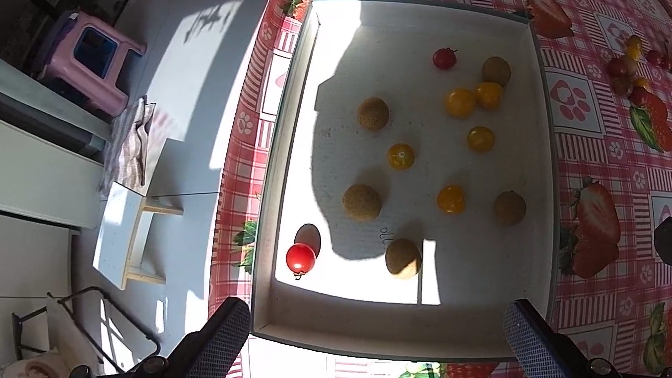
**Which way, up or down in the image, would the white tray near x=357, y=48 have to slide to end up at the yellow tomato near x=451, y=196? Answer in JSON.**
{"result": "down"}

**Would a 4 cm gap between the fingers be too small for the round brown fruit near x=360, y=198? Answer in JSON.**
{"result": false}

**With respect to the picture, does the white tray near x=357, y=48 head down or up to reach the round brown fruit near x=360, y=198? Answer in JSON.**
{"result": "down"}

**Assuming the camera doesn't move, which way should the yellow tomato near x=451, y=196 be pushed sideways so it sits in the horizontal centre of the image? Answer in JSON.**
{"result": "left"}

